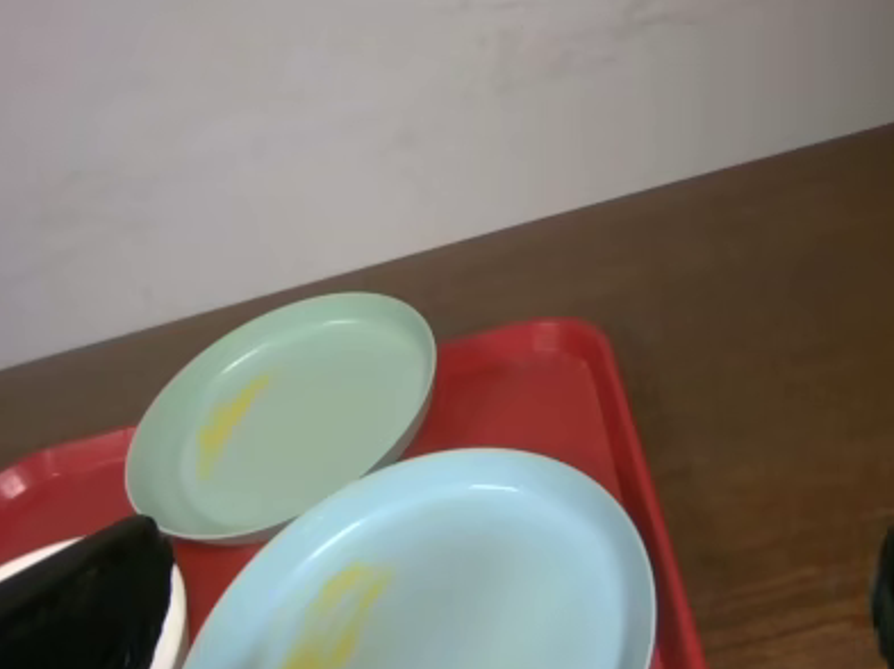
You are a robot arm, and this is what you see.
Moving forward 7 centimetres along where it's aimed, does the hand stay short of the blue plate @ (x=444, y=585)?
Yep.

